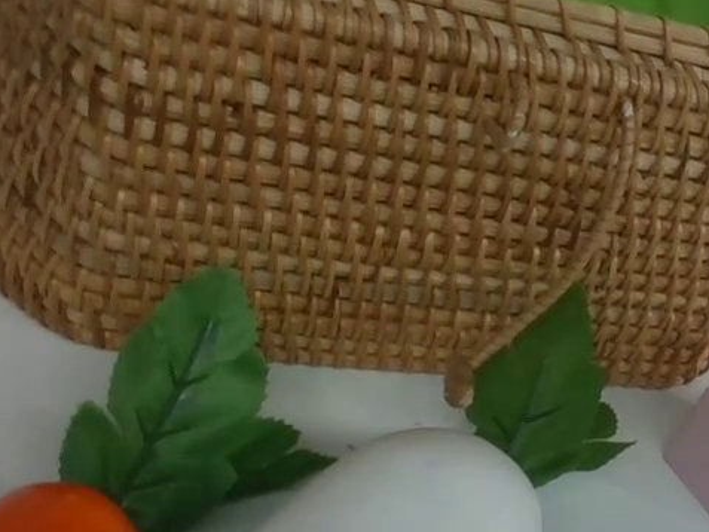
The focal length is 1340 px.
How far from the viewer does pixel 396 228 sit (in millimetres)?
353

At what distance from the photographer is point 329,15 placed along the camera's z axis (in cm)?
30.8

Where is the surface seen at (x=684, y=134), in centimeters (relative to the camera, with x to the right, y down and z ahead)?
(8.5, -3.4, 34.0)

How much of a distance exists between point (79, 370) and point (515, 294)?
0.118m

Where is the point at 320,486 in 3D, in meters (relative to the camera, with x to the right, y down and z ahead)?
(-0.008, 0.050, 0.307)

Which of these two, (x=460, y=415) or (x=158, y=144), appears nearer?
(x=158, y=144)

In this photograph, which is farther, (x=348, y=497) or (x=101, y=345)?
(x=101, y=345)

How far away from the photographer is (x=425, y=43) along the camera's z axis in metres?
0.314

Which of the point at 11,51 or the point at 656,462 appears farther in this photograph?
the point at 656,462

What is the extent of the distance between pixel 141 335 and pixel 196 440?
0.029 metres

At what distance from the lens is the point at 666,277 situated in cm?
37.9

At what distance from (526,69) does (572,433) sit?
0.099m

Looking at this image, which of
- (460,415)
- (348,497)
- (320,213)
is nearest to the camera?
(348,497)

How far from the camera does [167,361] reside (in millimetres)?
323

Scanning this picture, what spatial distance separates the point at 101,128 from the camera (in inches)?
12.82

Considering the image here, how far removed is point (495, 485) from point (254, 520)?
6.3 centimetres

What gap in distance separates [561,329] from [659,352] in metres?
0.064

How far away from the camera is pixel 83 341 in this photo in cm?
37.1

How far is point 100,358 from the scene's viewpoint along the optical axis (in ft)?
1.223

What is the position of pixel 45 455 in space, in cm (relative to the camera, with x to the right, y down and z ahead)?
(-7.5, 4.7, 34.6)

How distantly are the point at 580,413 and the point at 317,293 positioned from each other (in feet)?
0.256

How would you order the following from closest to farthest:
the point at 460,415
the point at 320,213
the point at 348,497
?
1. the point at 348,497
2. the point at 320,213
3. the point at 460,415

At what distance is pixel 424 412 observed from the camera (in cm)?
38.9
